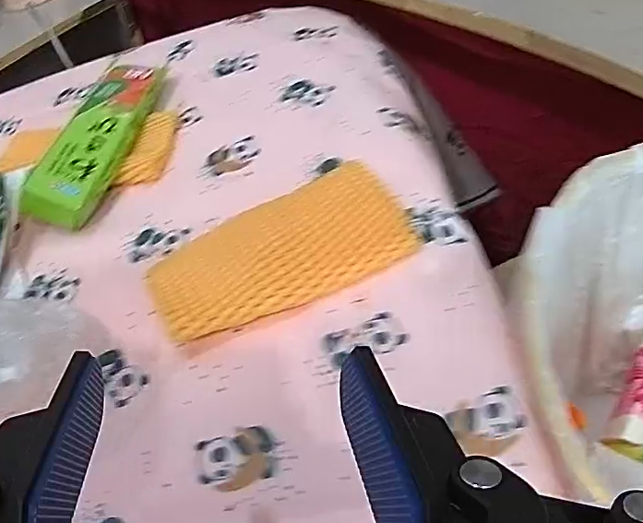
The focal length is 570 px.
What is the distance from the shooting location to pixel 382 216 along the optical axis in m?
0.292

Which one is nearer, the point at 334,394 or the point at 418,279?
the point at 334,394

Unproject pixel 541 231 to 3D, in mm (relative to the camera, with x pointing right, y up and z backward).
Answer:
(108, 13, -265)

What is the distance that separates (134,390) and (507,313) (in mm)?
180

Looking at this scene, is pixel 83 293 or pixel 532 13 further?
pixel 532 13

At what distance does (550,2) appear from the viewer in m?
0.387

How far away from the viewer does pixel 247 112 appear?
0.388 m

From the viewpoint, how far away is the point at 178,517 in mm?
216

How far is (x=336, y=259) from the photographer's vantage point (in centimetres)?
28.0

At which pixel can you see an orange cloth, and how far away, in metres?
(278,251), 0.281 metres

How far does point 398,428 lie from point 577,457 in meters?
0.141

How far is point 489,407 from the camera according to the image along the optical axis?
226 mm

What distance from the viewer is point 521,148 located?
0.569 metres

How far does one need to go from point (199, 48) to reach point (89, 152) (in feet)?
0.564

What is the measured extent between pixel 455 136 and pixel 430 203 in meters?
0.333

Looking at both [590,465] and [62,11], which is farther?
[62,11]

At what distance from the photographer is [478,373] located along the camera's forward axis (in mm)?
237

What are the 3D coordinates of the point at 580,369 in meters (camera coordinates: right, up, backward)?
(0.199, -0.083, -0.399)
